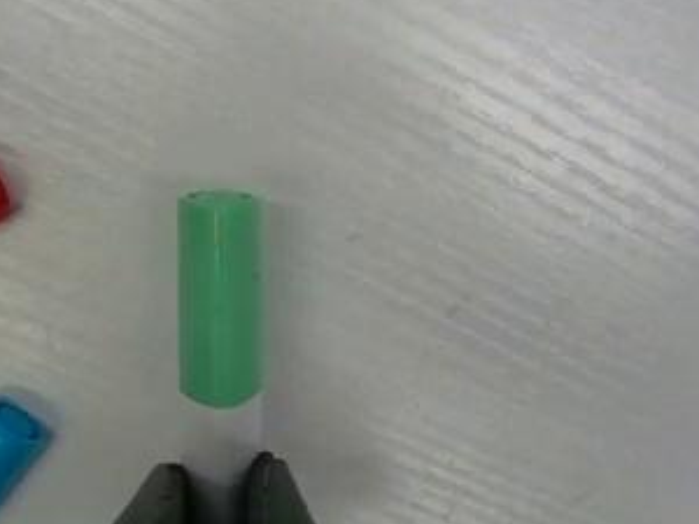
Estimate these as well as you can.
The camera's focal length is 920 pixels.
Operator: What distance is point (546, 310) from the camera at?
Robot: 157 millimeters.
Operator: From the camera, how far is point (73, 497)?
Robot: 153 millimeters.
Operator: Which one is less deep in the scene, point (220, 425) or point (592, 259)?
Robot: Point (220, 425).
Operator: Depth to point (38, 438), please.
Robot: 147 millimeters.
